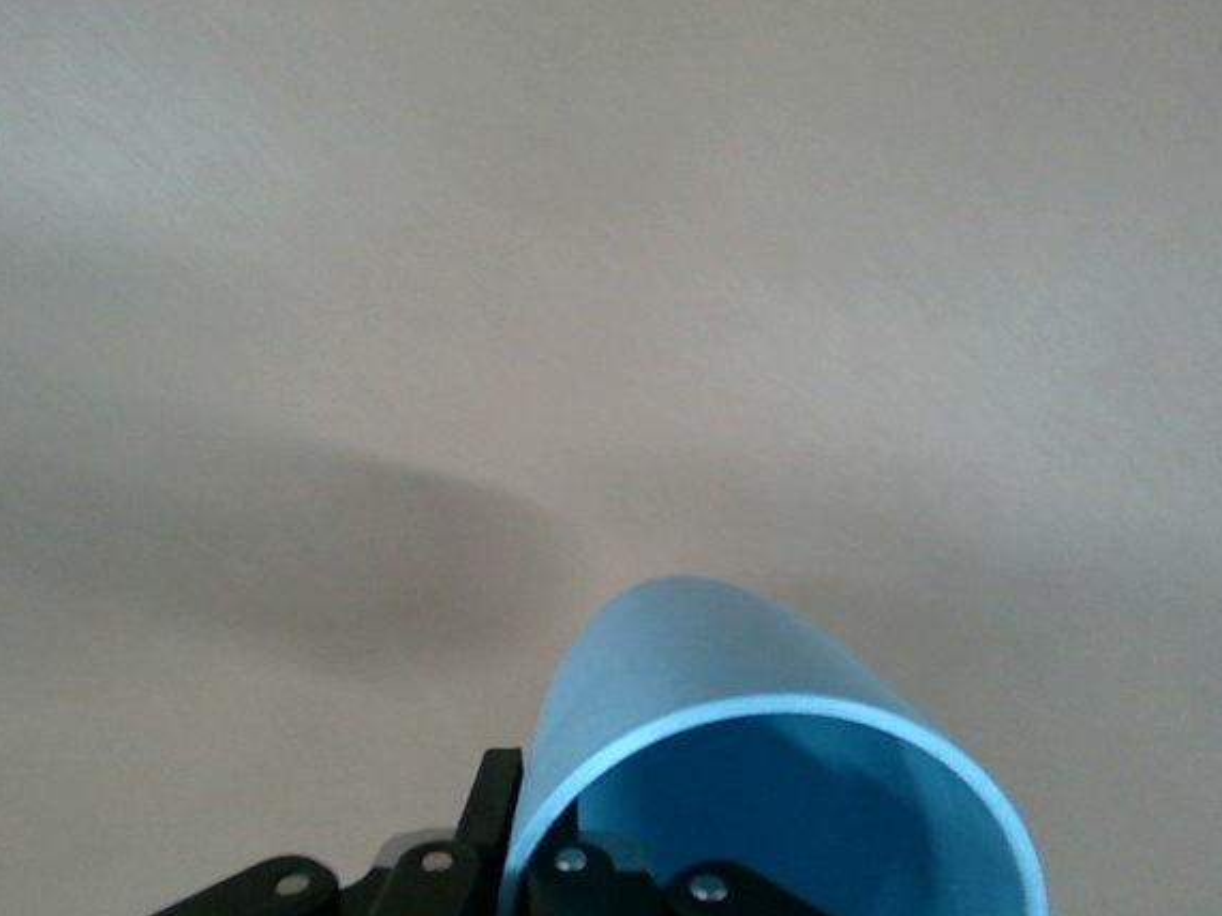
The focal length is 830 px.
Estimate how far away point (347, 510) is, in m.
0.288
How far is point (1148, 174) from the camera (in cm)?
28.1
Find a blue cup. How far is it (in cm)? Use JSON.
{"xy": [867, 807], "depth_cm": 16.6}
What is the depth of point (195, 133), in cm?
25.8
